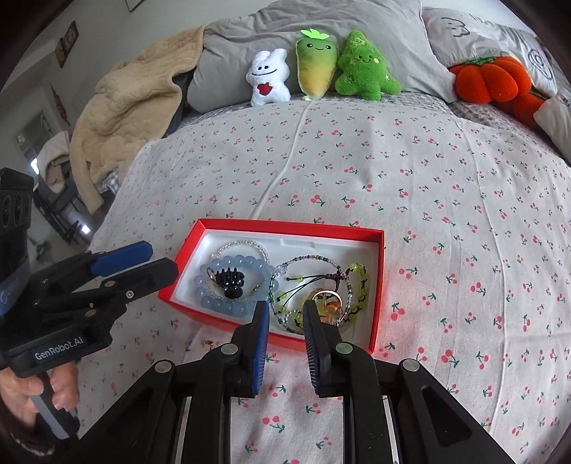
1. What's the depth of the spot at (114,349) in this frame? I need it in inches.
7.9 in
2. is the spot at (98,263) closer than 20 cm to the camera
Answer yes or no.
Yes
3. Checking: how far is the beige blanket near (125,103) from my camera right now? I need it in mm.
535 mm
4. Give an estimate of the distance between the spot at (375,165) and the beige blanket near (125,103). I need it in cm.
92.3 cm
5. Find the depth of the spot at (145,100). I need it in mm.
569 mm
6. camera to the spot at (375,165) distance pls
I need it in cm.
26.1 cm
